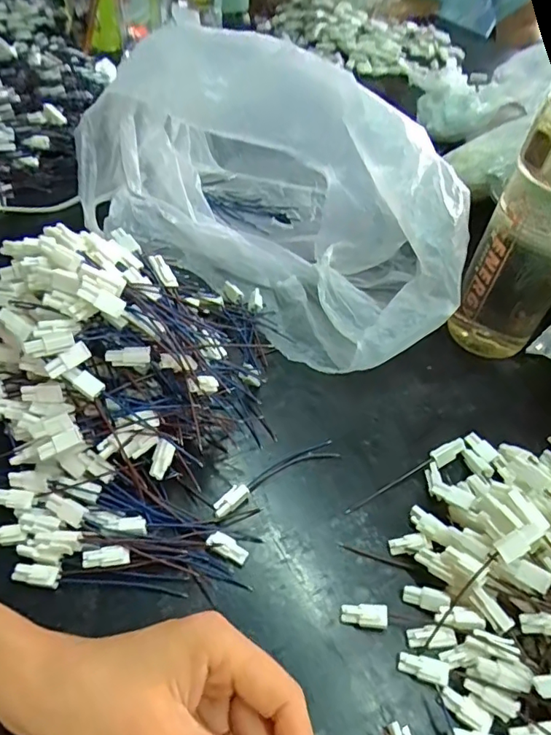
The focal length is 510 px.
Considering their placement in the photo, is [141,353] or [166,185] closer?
[141,353]

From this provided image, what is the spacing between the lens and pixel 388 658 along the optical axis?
0.273m

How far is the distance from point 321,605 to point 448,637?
69 mm

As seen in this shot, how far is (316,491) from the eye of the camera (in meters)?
0.334

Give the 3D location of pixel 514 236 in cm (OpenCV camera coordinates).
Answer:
(16.2, -8.8, 34.7)

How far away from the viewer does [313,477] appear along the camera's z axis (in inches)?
13.41

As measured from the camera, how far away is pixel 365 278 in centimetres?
48.2

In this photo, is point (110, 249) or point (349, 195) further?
point (349, 195)

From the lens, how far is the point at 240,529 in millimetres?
313

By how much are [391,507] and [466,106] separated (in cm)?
56.0

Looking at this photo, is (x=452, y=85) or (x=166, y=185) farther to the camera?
(x=452, y=85)

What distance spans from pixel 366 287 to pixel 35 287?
0.282m

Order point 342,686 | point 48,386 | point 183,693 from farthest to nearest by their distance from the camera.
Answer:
point 48,386
point 342,686
point 183,693

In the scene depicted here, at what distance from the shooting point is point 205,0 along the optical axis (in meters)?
0.873

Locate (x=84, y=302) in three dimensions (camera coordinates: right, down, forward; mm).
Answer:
(-102, -35, 274)

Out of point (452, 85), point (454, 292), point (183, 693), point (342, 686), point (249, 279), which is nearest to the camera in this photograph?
point (183, 693)

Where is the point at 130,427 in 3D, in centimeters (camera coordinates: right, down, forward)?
(-8.4, 3.5, 30.0)

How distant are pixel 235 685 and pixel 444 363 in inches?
11.52

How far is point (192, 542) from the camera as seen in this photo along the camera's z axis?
29.8cm

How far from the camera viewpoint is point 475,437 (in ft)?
1.184

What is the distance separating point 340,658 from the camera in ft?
0.889

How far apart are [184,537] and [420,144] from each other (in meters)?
0.329

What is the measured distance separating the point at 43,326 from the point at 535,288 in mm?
342
